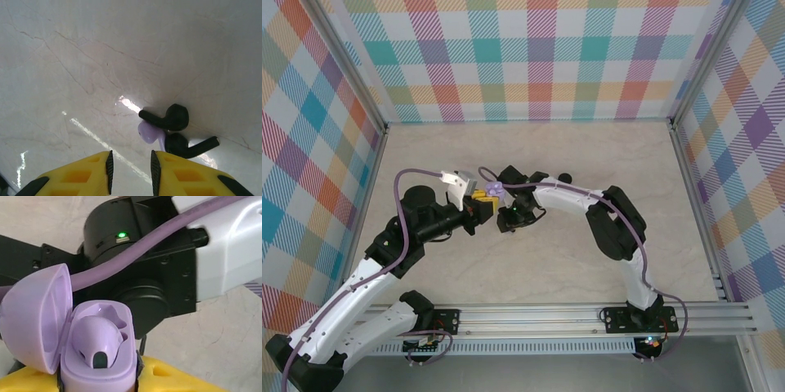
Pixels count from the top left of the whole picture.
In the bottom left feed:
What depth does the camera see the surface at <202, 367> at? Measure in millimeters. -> 511
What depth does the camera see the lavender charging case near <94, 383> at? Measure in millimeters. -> 68
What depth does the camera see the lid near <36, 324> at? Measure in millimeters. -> 66
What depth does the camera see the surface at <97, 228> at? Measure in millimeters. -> 180
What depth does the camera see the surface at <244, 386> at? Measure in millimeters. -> 519
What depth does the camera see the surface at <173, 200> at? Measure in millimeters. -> 179
